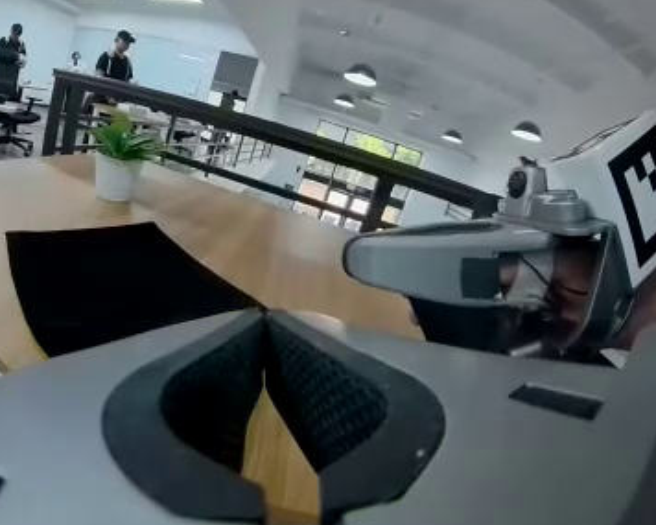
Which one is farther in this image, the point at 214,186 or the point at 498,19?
the point at 498,19

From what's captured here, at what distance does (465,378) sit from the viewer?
2.75 inches

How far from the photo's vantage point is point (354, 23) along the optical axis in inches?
143.80

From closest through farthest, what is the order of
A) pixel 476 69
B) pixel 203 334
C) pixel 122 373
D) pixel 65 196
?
pixel 122 373, pixel 203 334, pixel 65 196, pixel 476 69

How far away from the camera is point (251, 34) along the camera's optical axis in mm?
2811

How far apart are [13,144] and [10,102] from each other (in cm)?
66.2

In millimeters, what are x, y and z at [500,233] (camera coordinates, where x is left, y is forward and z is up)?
(-88, 139, 11)

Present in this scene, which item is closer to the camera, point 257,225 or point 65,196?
point 65,196

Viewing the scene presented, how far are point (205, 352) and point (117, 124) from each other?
1.995 ft

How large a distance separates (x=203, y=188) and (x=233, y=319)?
2.535ft

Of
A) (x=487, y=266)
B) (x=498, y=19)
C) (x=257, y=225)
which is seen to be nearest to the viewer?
(x=487, y=266)

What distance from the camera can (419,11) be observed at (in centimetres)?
314.5

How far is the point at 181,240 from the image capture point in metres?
0.455

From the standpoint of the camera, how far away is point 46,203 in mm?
332

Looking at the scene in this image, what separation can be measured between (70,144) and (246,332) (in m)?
1.465

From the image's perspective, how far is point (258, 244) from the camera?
579 mm

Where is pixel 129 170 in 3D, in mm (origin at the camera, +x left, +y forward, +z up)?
(390, 439, 166)

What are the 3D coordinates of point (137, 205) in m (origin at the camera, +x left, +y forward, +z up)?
(0.399, 0.491, 0.102)

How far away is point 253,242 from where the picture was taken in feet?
1.877

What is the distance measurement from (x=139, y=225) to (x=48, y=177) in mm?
302

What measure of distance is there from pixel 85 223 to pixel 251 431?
40.3cm

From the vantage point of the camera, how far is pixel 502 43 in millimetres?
3362

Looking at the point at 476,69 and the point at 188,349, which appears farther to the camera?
the point at 476,69
